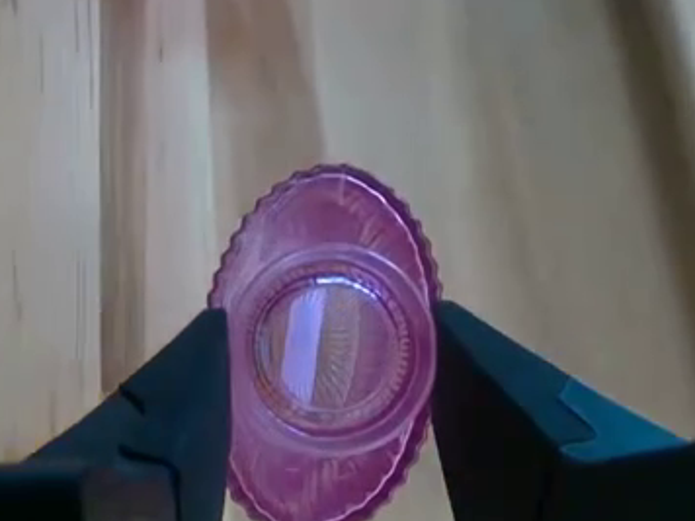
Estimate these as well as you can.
Prompt: The spot at pixel (500, 10) is it farther from camera than the spot at pixel (307, 320)?
Response: Yep.

Prompt: If I'm looking through this camera, how far away is the spot at pixel (645, 159), in centimetres? Roughly is fine. Write numbers in words.
Response: Twenty-six centimetres.

Prompt: In this picture, how far from the camera is the spot at pixel (338, 408), in centimetres? Roughly is fine. Write numbers in words.
Response: Eleven centimetres.

Prompt: Is the spot at pixel (336, 135) less than 20 centimetres from the camera?
Response: Nope.

Prompt: What depth does the camera see the spot at pixel (500, 170) at, in centimetres? Roughly is fine. Write numbers in words.
Response: Twenty-five centimetres.

Prompt: Tell me how far into the scene the spot at pixel (352, 246) sits, measured from the camera. In centimetres, please. Roughly is fine. Write numbers in words.
Response: Eleven centimetres.

